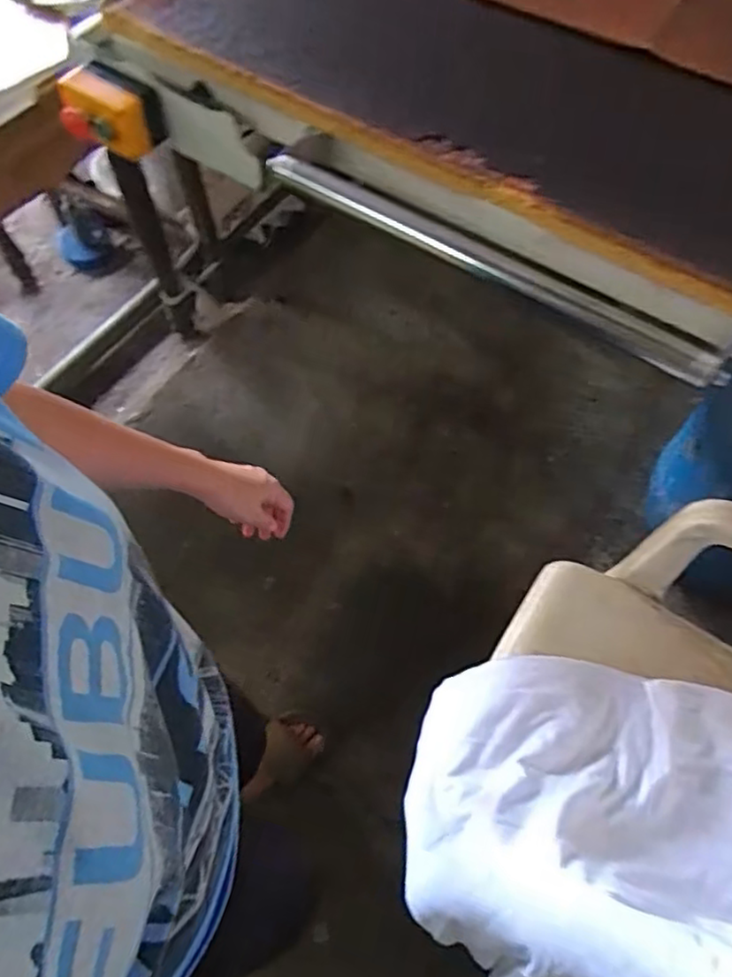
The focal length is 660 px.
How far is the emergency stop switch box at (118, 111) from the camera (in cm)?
87.1
